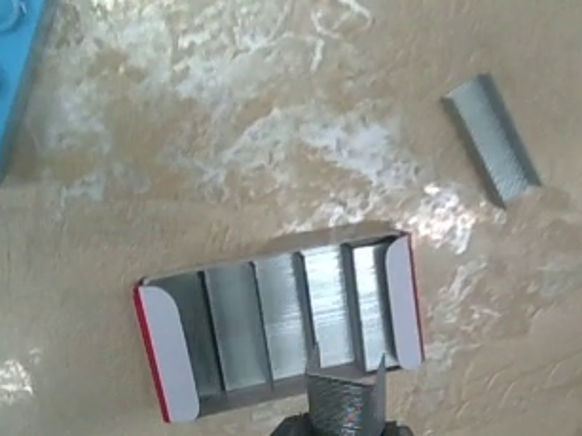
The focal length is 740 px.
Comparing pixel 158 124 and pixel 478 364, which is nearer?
pixel 158 124

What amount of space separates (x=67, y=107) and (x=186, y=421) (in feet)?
0.286

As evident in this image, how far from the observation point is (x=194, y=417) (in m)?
0.193

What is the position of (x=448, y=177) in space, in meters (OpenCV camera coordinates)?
(0.044, -0.011, 0.206)

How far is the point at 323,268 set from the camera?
0.198 m

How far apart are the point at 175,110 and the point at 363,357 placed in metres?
0.081

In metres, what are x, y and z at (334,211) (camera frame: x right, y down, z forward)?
(0.012, -0.002, 0.203)

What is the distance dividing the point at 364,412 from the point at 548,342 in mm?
114

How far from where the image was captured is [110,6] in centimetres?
18.6

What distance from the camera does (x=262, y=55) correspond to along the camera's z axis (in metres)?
0.193

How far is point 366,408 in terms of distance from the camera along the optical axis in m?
0.128

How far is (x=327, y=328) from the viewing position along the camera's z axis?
20.0 centimetres

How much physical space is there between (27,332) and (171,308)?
38 millimetres

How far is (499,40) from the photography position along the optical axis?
20.2cm

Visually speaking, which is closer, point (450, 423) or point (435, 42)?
point (435, 42)

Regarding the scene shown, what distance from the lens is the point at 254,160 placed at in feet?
0.646

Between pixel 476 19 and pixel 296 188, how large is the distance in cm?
6.6

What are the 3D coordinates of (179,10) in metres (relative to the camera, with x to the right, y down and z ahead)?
(-0.026, -0.049, 0.188)

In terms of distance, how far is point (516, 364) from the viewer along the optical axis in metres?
0.220
